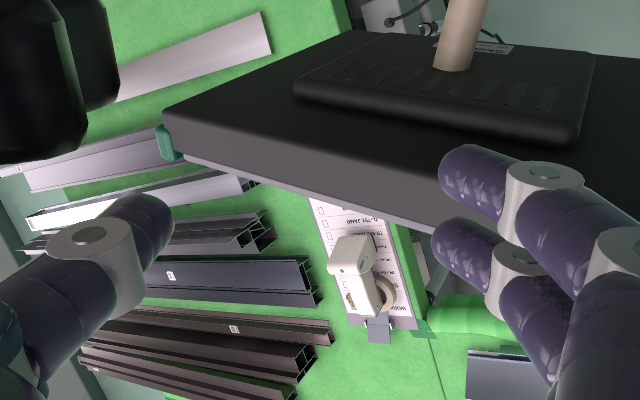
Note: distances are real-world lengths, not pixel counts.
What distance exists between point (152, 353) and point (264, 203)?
0.684 metres

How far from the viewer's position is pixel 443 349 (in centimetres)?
84.2

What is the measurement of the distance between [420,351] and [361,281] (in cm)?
21.8

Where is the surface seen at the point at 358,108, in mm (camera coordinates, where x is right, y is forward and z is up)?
(25, 285, 60)

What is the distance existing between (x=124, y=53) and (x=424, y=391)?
98.4 centimetres

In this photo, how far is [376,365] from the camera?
0.955m

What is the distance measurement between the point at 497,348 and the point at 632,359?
81.8 cm

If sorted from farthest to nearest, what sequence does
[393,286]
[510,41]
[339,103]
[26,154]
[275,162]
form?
[510,41], [393,286], [339,103], [275,162], [26,154]

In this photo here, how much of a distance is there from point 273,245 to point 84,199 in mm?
668

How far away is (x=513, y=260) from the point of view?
0.110m

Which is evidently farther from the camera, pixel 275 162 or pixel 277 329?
pixel 277 329

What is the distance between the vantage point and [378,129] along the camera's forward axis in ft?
0.864

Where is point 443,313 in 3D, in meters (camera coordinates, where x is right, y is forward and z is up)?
(0.235, 0.832, -0.216)

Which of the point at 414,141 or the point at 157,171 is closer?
the point at 414,141

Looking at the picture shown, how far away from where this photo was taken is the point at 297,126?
0.270 metres

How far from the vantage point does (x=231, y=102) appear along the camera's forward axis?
0.308 metres

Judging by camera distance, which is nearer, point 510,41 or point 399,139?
point 399,139

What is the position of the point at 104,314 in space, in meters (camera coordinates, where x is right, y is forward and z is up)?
(-0.047, 0.095, -0.025)

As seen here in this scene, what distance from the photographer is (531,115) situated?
9.32 inches

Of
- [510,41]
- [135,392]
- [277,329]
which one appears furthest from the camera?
[135,392]

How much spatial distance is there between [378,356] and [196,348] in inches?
20.56

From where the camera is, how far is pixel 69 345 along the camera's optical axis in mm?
86

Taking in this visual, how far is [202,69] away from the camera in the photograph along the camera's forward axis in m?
0.865
